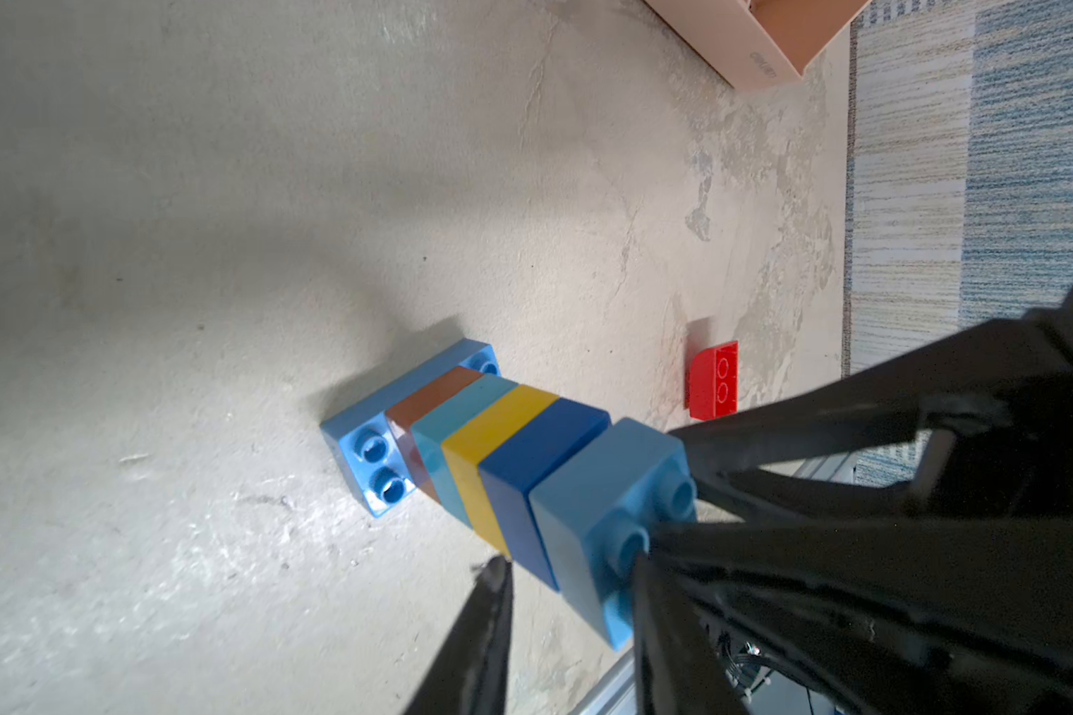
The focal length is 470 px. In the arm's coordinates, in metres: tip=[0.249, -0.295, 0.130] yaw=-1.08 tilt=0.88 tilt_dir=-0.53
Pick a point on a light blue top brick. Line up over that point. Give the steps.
Light blue top brick: at (599, 510)
Spot straight below the gripper: (581, 579)
Error right in the picture ~ 0.002 m
Error up in the picture ~ 0.014 m
Picture right, in the arm's axes = (cos(yaw), sin(yaw)) = (cos(-1.08), sin(-1.08)) = (0.471, -0.882)
Picture up, in the arm's axes = (-sin(yaw), cos(yaw)) = (0.882, 0.471)
Move = error right * picture right + error up * picture up = 0.002 * (0.471, -0.882) + 0.014 * (0.882, 0.471) = (0.013, 0.005) m
New position = tip + move = (0.249, -0.295) + (0.013, 0.005) = (0.262, -0.290) m
Length of the move = sqrt(0.013**2 + 0.005**2) = 0.014 m
Already lined up (within 0.02 m)? 0.014 < 0.02, so yes
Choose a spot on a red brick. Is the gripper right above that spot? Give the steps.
Red brick: at (712, 381)
Spot straight below the gripper: (581, 579)
Error right in the picture ~ 0.215 m
Error up in the picture ~ -0.004 m
Picture right, in the arm's axes = (cos(yaw), sin(yaw)) = (cos(-1.08), sin(-1.08)) = (0.471, -0.882)
Picture up, in the arm's axes = (-sin(yaw), cos(yaw)) = (0.882, 0.471)
Move = error right * picture right + error up * picture up = 0.215 * (0.471, -0.882) + (-0.004) * (0.882, 0.471) = (0.098, -0.192) m
New position = tip + move = (0.249, -0.295) + (0.098, -0.192) = (0.347, -0.487) m
Length of the move = sqrt(0.098**2 + (-0.192)**2) = 0.216 m
Lined up (within 0.02 m)? 0.216 >= 0.02, so no
